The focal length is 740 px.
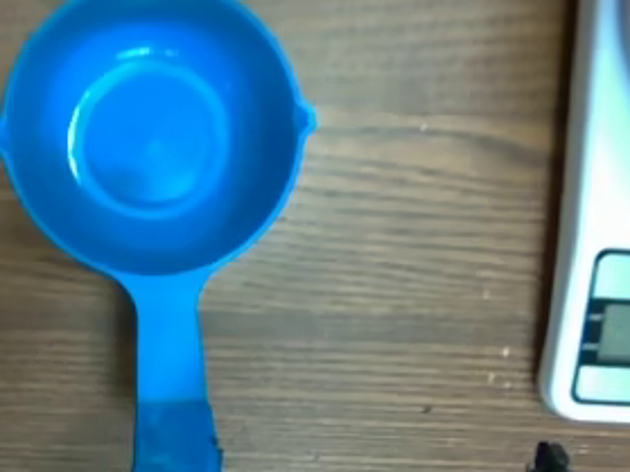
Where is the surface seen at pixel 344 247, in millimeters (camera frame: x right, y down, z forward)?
(9, 4, 270)

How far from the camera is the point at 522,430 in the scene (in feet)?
0.946

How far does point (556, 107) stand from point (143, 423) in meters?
0.186

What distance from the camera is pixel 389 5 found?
10.64 inches

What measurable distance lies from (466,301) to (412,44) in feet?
0.311

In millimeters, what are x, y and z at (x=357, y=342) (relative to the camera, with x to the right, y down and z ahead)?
(14, 38, 272)

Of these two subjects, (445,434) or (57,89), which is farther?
(445,434)

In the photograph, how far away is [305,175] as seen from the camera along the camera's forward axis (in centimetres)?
26.5

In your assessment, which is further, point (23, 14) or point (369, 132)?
point (369, 132)

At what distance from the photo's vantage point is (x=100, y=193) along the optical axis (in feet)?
0.794

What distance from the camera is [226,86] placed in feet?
0.798

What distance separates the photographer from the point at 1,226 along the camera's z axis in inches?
9.49

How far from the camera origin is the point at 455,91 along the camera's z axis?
277 millimetres

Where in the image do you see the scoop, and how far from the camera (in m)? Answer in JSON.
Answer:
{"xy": [156, 152], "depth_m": 0.247}

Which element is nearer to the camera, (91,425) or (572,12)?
(91,425)

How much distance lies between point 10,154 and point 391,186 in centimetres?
13.6

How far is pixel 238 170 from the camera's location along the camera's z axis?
0.246 m

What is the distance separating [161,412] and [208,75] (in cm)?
11.1
